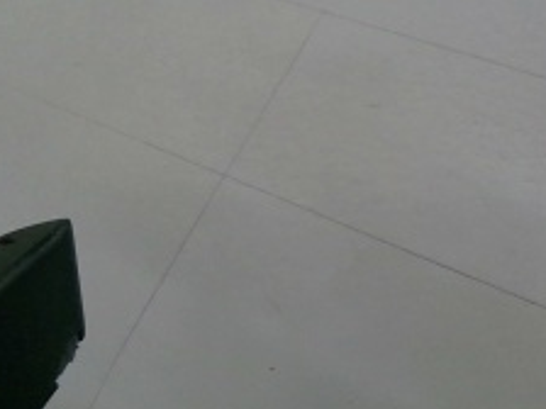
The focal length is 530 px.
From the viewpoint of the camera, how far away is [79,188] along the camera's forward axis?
0.222 m

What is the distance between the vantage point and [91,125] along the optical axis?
0.235 meters

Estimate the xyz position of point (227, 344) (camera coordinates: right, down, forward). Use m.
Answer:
(-0.016, 0.050, 0.188)

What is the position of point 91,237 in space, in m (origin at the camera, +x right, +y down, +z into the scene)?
(-0.072, 0.013, 0.212)

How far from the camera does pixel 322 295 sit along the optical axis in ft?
0.625

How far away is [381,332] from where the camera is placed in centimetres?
18.2

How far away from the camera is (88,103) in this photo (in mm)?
240

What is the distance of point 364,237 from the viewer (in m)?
0.197

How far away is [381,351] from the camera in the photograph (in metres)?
0.180

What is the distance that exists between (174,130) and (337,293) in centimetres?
9.9

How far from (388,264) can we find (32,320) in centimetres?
13.8

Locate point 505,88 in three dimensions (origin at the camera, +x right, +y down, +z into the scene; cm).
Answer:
(9.6, -4.8, 21.5)

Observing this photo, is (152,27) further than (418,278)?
Yes

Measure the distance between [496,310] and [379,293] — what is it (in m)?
0.040

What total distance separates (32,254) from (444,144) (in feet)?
0.553

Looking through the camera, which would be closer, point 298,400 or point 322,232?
point 298,400

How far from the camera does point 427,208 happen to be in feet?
0.651

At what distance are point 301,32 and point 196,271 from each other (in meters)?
0.118

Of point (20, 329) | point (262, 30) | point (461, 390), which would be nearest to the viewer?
point (20, 329)

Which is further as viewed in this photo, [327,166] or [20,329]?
[327,166]

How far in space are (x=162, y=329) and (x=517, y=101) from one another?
6.53 inches

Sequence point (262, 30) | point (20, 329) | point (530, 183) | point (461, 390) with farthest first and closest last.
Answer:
1. point (262, 30)
2. point (530, 183)
3. point (461, 390)
4. point (20, 329)

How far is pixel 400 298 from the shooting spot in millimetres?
186
